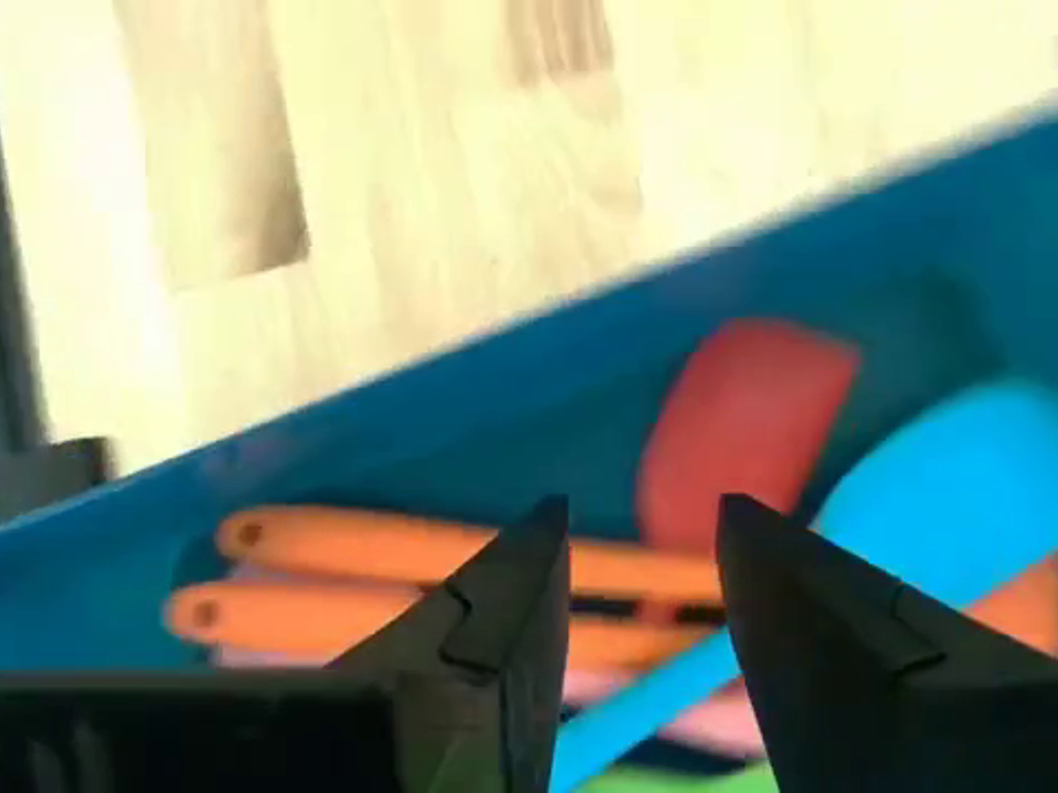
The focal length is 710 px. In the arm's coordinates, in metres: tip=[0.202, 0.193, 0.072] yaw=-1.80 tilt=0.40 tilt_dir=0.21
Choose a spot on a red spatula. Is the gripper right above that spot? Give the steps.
Red spatula: at (748, 419)
Where the gripper would land: (663, 475)
Gap right in the image ≈ 0.020 m
Gap up in the image ≈ 0.014 m
Image right, in the arm's axes = (cos(yaw), sin(yaw)) = (cos(-1.80), sin(-1.80)) = (-0.227, -0.974)
Image up, in the arm's axes = (-sin(yaw), cos(yaw)) = (0.974, -0.227)
Move = gap right × image right + gap up × image up = 0.020 × (-0.227, -0.974) + 0.014 × (0.974, -0.227) = (0.009, -0.023) m
New position = tip + move = (0.202, 0.193) + (0.009, -0.023) = (0.211, 0.170) m
Length of the move = √(0.009² + (-0.023)²) = 0.025 m
Lined up (within 0.02 m)? 0.025 ≥ 0.02, so no
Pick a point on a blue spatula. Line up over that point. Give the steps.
Blue spatula: at (957, 496)
Where the gripper would land: (663, 475)
Gap right in the image ≈ 0.063 m
Gap up in the image ≈ -0.002 m
Image right, in the arm's axes = (cos(yaw), sin(yaw)) = (cos(-1.80), sin(-1.80)) = (-0.227, -0.974)
Image up, in the arm's axes = (-sin(yaw), cos(yaw)) = (0.974, -0.227)
Move = gap right × image right + gap up × image up = 0.063 × (-0.227, -0.974) + (-0.002) × (0.974, -0.227) = (-0.016, -0.061) m
New position = tip + move = (0.202, 0.193) + (-0.016, -0.061) = (0.186, 0.132) m
Length of the move = √((-0.016)² + (-0.061)²) = 0.063 m
Lined up to begin with (within 0.02 m)? 0.063 ≥ 0.02, so no
